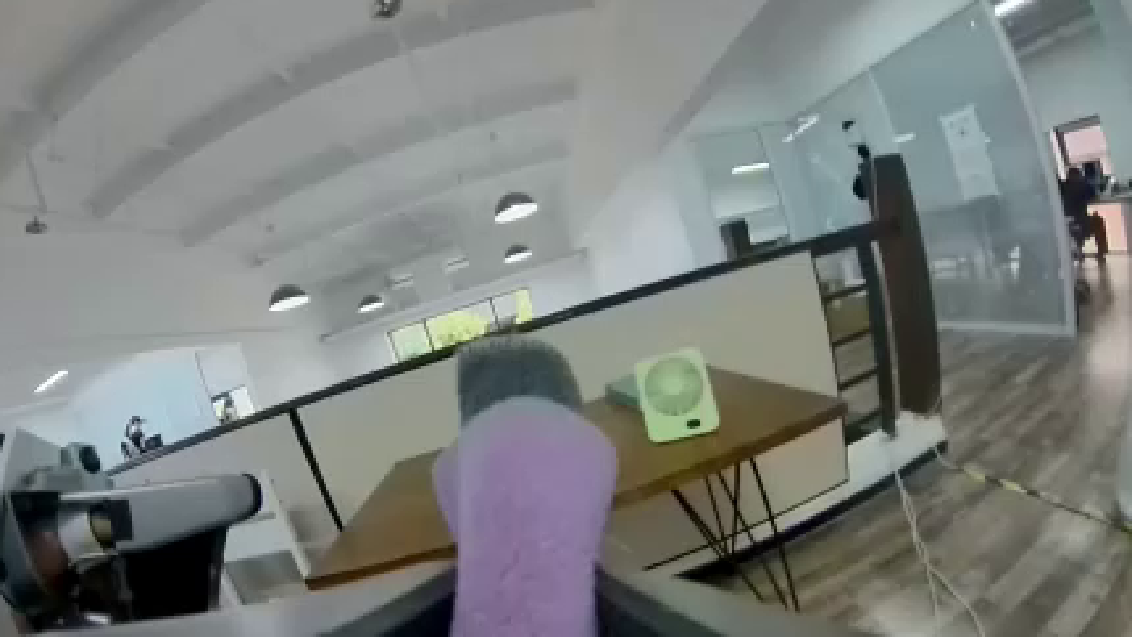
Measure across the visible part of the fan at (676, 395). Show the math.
Actual size ≈ 14.4 cm
Opposite edges: (637, 407), (711, 386)
Apparent size = √((711 - 637)² + (407 - 386)²) = 77 px
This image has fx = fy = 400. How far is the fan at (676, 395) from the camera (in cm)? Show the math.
Distance = focal length · actual size / apparent size = 400 · 14.4 / 77 = 74.8 cm
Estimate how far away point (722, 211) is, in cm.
376.9
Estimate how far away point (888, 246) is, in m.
1.310
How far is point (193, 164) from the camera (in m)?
3.091
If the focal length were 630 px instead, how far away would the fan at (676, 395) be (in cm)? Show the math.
Distance = focal length · actual size / apparent size = 630 · 14.4 / 77 = 117.8 cm
